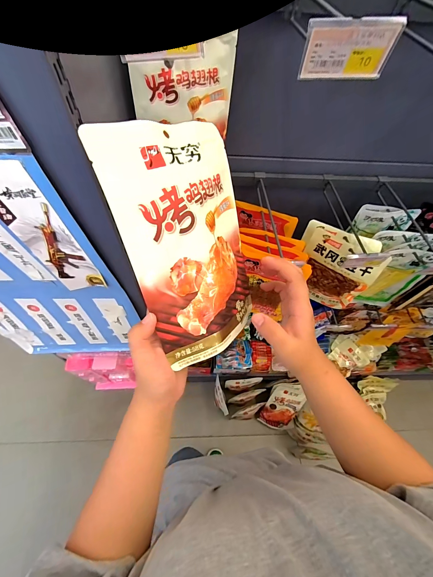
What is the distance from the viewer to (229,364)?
1.13 metres

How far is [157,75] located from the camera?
15.83 inches

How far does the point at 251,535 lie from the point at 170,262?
0.25 m

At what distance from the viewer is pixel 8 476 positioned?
3.705ft

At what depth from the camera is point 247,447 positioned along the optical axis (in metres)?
1.18

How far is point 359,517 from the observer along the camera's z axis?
0.21 metres

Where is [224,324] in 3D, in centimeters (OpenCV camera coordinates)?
(1.0, 4.3, 30.4)

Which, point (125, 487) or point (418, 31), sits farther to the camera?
point (418, 31)

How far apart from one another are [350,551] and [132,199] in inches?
12.85

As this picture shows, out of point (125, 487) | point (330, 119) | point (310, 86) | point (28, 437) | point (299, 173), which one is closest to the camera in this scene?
point (125, 487)

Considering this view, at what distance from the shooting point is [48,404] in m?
1.26

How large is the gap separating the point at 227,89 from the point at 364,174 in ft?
1.44

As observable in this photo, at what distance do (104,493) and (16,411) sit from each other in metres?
1.32

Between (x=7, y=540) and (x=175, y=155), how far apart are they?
1649mm

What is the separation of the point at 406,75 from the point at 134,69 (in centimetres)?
49.5

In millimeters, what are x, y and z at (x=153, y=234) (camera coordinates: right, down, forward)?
(-60, -51, 242)

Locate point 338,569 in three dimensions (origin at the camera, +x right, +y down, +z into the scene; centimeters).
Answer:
(8.9, 20.4, 18.6)

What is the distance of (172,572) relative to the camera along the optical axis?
0.618ft

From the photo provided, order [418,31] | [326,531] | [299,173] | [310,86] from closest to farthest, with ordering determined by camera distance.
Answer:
[326,531] → [418,31] → [310,86] → [299,173]

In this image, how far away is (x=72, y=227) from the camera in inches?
14.43

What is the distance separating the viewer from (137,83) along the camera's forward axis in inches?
16.19

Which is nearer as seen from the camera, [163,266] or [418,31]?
[163,266]

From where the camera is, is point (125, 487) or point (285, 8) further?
point (285, 8)
